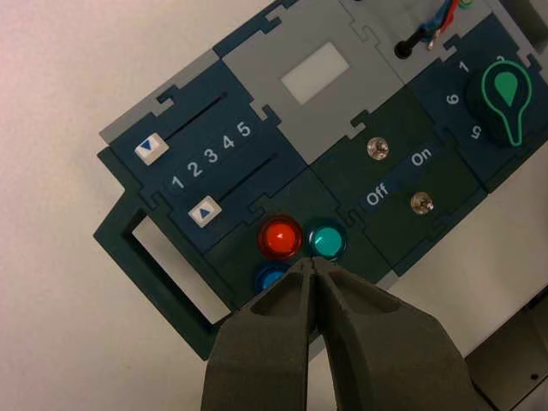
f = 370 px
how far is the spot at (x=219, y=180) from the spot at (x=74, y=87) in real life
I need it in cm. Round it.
18cm
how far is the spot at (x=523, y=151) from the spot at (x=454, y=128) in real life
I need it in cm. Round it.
6cm
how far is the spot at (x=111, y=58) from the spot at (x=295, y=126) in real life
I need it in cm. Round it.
19cm
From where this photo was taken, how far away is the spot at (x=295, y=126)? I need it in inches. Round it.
11in
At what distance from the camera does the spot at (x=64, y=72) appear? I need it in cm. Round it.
34cm
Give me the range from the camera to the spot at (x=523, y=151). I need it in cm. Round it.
29cm
